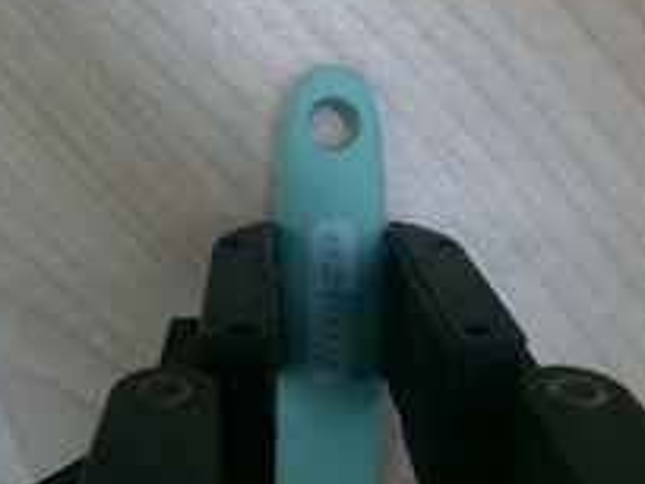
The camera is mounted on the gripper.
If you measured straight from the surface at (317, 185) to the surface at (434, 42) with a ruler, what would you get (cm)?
3.6 cm

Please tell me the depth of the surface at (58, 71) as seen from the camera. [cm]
10.5 cm

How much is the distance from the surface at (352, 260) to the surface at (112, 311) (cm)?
4.4 cm

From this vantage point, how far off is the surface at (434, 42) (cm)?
11.0 cm

